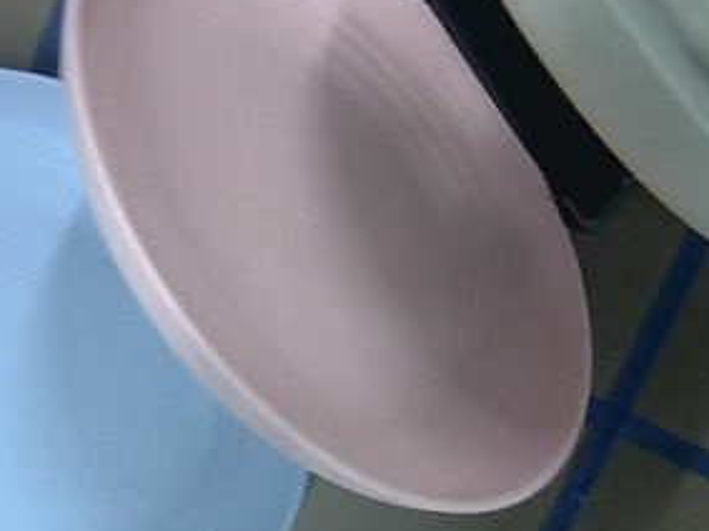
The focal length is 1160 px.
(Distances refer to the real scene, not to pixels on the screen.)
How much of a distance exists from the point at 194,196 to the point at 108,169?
2.08 inches

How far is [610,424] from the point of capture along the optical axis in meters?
0.446

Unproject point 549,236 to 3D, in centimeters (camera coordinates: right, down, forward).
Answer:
(6.6, -0.9, 40.3)

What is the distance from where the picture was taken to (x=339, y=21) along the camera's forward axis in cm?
38.1

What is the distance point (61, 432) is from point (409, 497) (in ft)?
0.529

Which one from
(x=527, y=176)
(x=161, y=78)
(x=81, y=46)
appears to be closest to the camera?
(x=81, y=46)

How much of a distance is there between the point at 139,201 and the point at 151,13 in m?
0.064

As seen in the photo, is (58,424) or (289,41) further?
(58,424)

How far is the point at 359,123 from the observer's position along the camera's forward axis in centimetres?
38.4

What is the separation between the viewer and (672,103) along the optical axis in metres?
0.266

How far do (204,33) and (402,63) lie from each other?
0.076 metres

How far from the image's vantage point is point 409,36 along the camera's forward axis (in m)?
0.393

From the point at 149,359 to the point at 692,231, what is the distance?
8.12 inches

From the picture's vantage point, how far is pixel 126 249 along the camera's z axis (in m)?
0.263

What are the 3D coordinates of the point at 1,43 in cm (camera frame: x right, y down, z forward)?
(-12.9, -8.1, 42.6)

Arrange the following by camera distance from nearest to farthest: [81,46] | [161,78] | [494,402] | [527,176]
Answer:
[81,46] < [161,78] < [494,402] < [527,176]

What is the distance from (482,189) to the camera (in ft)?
1.316

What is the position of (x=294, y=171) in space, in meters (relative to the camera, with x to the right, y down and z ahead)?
(-0.019, -0.029, 0.362)

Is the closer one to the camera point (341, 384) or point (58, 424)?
point (341, 384)

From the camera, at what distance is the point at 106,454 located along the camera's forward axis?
1.319ft

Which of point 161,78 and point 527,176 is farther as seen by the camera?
point 527,176

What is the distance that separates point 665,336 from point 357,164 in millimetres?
146

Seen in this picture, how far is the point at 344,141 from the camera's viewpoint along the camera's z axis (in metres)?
0.378
